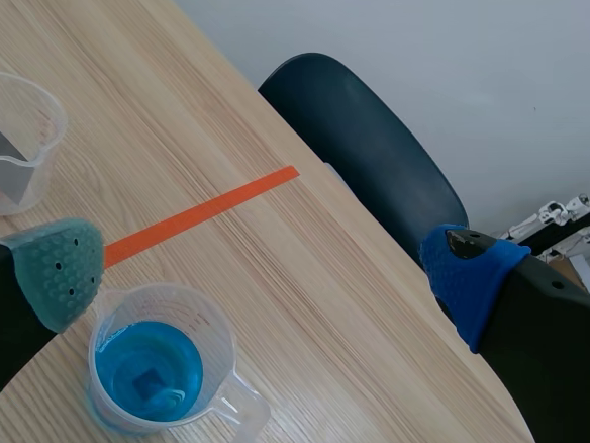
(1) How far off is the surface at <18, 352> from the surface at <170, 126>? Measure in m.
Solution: 0.439 m.
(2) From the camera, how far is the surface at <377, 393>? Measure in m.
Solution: 0.419 m.
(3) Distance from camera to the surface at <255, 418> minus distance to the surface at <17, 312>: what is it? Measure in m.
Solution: 0.258 m.
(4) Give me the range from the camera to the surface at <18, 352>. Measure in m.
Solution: 0.085 m.
